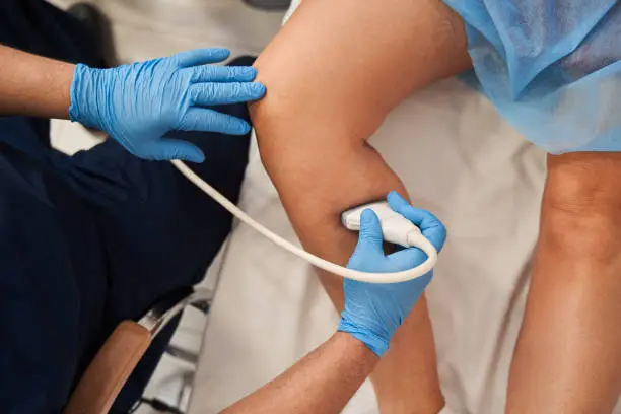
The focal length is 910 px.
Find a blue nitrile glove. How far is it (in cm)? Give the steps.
Position in the image: (162, 101)
Edges: (69, 110), (264, 91)
Size in pixels = sqrt((264 - 69)^2 + (110 - 91)^2) = 196 px
Actual size ≈ 20.5 cm
Distance = focal length * actual size / size in pixels = 910 * 20.5 / 196 = 95.2 cm
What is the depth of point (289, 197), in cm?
98.8
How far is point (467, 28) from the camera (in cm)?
97.9
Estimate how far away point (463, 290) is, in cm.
110.0
